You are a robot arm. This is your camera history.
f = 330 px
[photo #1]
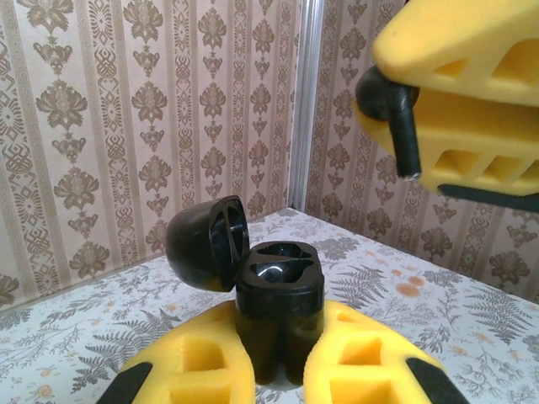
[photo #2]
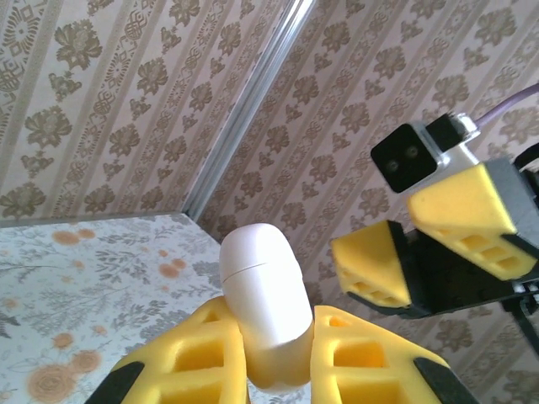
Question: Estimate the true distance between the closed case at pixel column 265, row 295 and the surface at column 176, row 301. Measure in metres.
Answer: 0.528 m

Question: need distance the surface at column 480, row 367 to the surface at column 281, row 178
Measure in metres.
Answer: 0.576 m

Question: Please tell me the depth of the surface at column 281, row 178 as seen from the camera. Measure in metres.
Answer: 0.820 m

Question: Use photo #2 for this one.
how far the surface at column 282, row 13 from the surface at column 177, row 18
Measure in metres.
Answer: 0.305 m

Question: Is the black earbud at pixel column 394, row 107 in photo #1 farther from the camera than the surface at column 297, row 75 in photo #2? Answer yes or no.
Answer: no

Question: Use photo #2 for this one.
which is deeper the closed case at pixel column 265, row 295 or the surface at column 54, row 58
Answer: the surface at column 54, row 58

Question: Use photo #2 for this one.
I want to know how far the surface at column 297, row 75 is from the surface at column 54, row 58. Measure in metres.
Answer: 0.512 m

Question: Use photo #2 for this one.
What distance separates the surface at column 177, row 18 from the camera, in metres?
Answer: 0.569 m

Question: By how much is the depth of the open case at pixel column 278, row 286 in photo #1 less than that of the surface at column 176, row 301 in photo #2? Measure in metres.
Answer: 0.488 m

